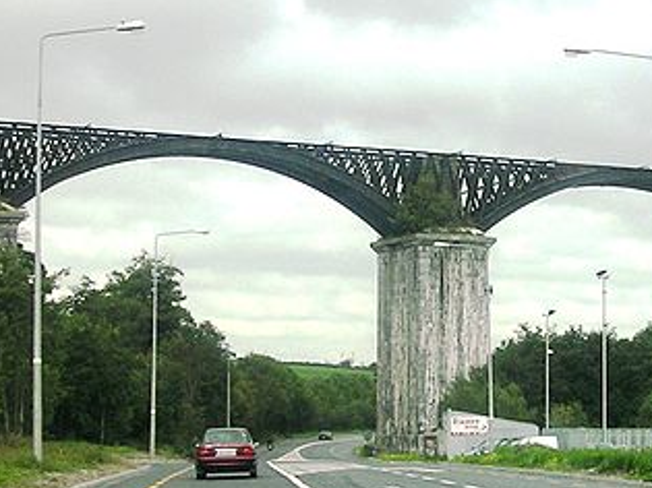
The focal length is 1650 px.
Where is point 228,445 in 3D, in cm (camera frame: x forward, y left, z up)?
(4376, 255, -532)

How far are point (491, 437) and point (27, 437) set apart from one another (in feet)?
81.6

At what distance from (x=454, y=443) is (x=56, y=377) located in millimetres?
20790

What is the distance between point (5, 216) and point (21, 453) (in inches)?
1268

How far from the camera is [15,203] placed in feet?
258

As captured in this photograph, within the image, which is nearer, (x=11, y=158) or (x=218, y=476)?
(x=218, y=476)

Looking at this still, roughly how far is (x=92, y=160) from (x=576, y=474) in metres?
42.2

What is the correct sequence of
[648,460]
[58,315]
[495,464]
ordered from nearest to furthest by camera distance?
[648,460] → [495,464] → [58,315]

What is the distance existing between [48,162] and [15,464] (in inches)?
1571

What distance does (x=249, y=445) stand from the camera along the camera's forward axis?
44035 millimetres

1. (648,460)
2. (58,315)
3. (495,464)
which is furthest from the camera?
(58,315)

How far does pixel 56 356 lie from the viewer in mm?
72094

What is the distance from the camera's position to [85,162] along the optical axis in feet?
263

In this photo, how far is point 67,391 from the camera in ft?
262

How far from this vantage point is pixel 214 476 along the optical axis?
149 feet

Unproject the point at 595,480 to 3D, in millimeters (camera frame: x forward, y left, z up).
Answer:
(39428, -6489, -5726)

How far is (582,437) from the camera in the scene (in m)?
77.5

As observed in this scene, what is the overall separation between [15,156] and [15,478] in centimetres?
4434

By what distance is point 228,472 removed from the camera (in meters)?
44.3

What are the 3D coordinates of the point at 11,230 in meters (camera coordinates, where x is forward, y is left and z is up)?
(76.51, 14.32, 0.61)

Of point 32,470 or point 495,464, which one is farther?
point 495,464

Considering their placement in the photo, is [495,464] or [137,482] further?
[495,464]

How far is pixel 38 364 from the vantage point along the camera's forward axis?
1680 inches
